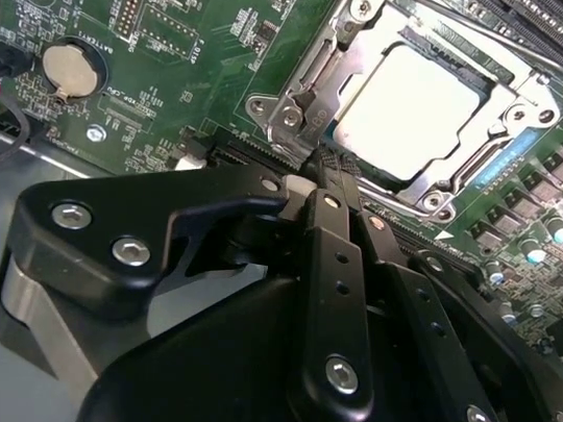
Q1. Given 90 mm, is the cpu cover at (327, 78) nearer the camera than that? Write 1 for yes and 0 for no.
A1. 0

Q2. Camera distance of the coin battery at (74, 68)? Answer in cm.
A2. Estimated at 15.1 cm.

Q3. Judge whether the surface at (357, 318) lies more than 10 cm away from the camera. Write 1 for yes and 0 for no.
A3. 0

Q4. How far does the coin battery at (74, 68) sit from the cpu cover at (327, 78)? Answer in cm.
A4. It comes to 9.2 cm.

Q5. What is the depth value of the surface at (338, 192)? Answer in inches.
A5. 5.2 in or so.

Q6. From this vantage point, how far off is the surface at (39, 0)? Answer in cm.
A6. I'd estimate 14.4 cm.

